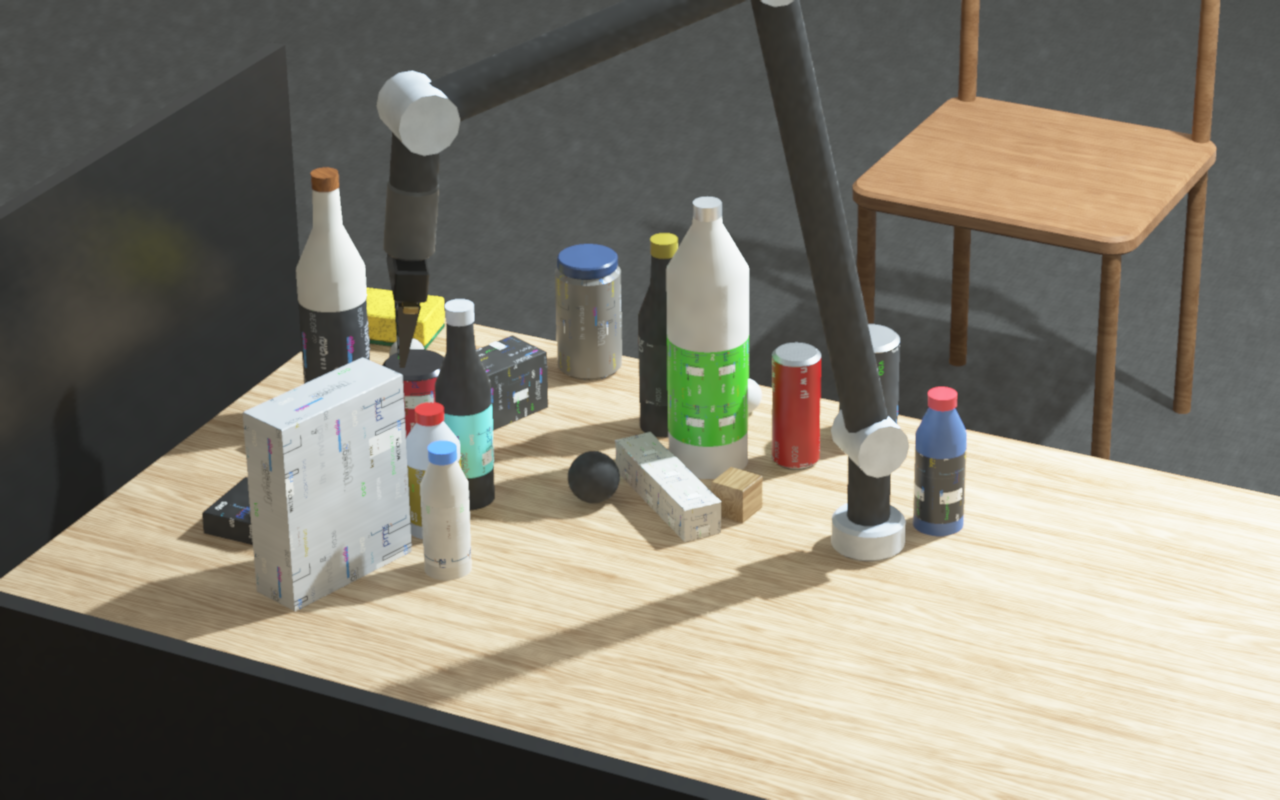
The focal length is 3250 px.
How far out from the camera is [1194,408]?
16.798 ft

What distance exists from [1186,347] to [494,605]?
79.33 inches

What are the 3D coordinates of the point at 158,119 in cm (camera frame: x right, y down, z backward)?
(-54.4, -31.7, -367.3)

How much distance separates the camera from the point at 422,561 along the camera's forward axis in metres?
3.405

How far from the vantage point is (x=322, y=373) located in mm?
3635

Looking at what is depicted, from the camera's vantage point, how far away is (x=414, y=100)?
2950 mm

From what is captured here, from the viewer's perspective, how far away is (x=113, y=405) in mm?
3697

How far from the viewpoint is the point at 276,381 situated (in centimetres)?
378.0

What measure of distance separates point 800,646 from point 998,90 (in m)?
3.229

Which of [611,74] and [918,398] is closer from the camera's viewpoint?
[918,398]

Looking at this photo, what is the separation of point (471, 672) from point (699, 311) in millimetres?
499

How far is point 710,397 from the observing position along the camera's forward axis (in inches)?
138.18

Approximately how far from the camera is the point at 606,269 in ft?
12.177

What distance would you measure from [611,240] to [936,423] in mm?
2376

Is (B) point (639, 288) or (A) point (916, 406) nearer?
(A) point (916, 406)

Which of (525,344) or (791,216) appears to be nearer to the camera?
(525,344)

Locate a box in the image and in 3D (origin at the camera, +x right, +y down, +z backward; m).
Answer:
[328, 483], at (-0.316, 0.085, -3.295)

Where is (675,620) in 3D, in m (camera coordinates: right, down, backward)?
(0.036, 0.223, -3.293)
